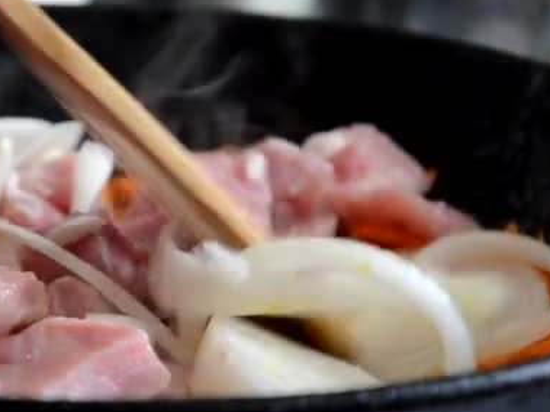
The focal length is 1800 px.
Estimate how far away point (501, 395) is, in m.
0.329
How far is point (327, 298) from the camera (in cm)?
40.9
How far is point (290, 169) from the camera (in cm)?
51.1
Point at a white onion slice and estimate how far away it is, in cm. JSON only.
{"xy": [311, 287], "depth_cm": 40.9}
